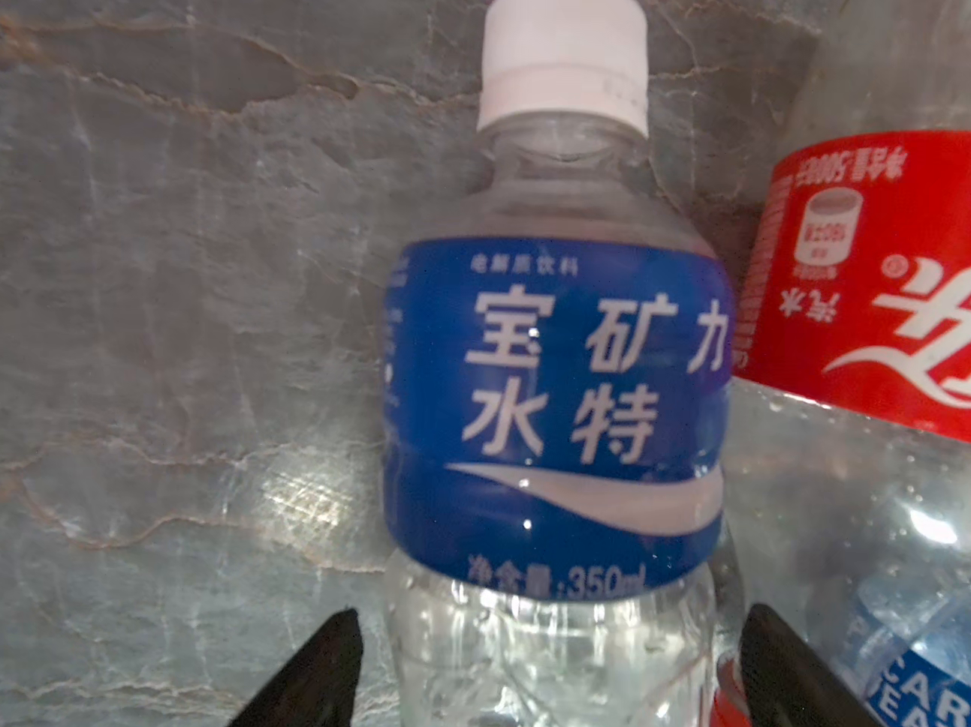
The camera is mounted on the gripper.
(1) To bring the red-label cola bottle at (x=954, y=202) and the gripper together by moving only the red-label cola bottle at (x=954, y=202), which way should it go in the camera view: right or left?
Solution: left
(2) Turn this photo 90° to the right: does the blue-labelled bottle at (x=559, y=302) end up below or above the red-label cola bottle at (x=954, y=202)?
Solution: above
